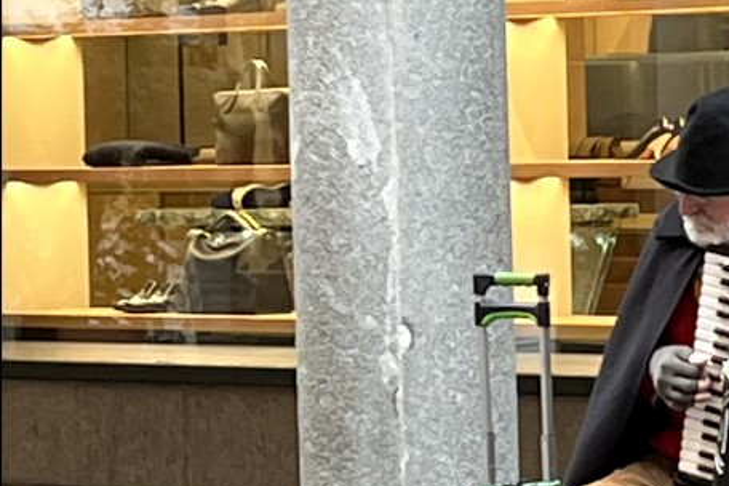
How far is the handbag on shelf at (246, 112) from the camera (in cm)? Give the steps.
Endpoints: (251, 60), (250, 165)
Actual size ≈ 36.5 cm
Size in pixels = √((251 − 250)² + (165 − 60)²) = 105 px
Focal length ≈ 3190 px
Distance from the camera = focal length × actual size / size in pixels = 3190 × 36.5 / 105 = 1108.9 cm
